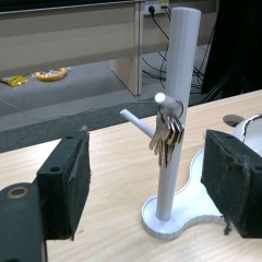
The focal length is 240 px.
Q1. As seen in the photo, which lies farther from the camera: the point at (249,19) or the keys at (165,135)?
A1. the point at (249,19)

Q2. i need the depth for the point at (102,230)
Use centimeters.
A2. 31.0 cm

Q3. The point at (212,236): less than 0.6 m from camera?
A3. yep

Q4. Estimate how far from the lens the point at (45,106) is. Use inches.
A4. 66.6 in

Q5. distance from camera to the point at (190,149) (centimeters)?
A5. 43.9 cm

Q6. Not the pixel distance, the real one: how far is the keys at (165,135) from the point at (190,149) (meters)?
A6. 0.253 m

